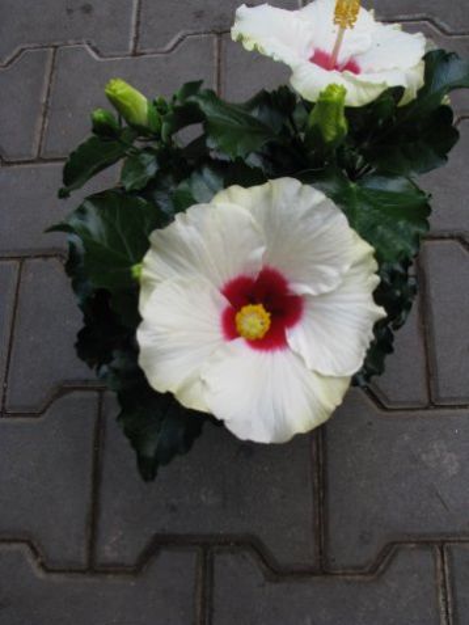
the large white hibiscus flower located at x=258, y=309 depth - 69.6 cm
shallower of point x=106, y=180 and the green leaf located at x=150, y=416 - the green leaf located at x=150, y=416
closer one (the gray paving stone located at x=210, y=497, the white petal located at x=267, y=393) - the white petal
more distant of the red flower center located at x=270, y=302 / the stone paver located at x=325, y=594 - the stone paver
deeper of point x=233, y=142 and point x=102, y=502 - point x=102, y=502
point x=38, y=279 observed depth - 106.6 cm
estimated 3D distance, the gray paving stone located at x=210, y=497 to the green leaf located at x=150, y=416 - 20.5 cm
